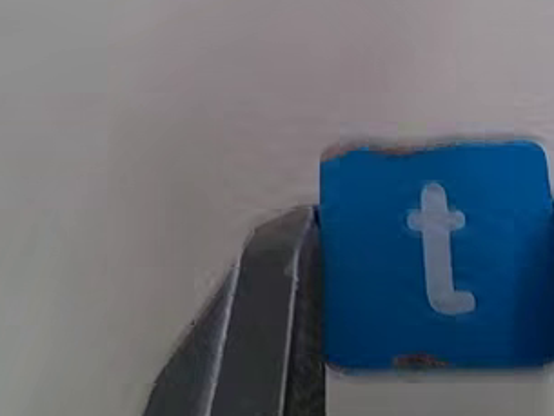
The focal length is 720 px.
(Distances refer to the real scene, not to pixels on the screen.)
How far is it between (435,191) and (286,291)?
0.03 meters

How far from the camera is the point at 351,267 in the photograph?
0.10 meters

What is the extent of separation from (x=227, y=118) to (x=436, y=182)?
0.179ft

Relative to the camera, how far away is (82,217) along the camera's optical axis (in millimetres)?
140

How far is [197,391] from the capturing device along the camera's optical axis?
0.07 metres

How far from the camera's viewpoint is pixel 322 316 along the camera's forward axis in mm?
92

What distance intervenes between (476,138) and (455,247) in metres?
0.04

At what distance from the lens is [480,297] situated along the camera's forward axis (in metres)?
0.09

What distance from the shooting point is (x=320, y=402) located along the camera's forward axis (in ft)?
0.26

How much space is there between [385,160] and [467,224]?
1.4 cm

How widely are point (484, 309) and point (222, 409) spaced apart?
4.2 cm

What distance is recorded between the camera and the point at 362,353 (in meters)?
0.09

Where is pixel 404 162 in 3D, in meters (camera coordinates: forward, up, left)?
(0.099, 0.006, -0.018)

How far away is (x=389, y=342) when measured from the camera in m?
0.09

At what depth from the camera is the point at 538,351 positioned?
0.09m

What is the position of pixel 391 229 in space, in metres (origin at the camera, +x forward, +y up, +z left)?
(0.097, -0.003, -0.016)

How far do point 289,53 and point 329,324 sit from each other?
0.07 metres

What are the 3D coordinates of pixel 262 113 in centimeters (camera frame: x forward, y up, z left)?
(13.8, 1.8, 0.3)
